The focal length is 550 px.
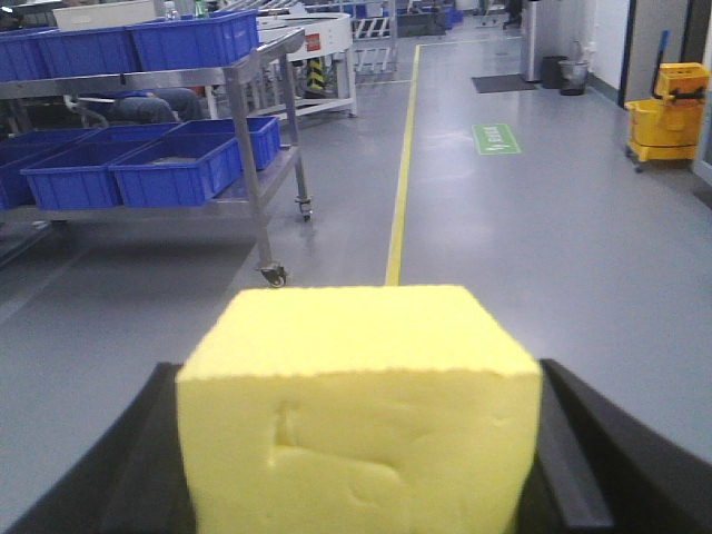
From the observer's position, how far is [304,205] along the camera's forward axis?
266.5 centimetres

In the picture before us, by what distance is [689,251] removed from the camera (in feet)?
7.071

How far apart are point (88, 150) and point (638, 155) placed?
2.719 m

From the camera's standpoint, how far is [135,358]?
5.961ft

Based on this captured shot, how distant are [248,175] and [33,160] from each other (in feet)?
2.969

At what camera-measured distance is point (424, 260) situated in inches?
88.76

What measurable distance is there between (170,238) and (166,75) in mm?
1037

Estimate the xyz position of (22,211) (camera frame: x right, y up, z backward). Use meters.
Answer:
(-1.190, 0.132, -2.021)

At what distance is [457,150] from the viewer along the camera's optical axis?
3520mm

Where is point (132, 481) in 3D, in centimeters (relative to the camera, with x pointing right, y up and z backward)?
(-3.1, -3.3, -7.8)

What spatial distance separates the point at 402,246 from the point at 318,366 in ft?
7.598

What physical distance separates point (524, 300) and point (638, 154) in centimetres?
157.8

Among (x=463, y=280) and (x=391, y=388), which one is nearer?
(x=391, y=388)

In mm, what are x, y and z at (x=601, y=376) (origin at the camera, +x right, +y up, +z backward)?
(700, -362, -1567)

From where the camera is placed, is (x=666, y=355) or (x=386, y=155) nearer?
(x=666, y=355)

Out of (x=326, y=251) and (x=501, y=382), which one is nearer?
(x=501, y=382)

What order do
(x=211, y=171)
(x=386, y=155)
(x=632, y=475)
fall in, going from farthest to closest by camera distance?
(x=386, y=155)
(x=211, y=171)
(x=632, y=475)

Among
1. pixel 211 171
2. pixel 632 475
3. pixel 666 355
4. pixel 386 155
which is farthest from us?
pixel 386 155

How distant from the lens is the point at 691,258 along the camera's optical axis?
6.898 ft

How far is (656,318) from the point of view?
1.787 m

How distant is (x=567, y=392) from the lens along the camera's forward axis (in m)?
0.097

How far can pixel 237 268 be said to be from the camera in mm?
2317

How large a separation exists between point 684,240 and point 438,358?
2.523 m
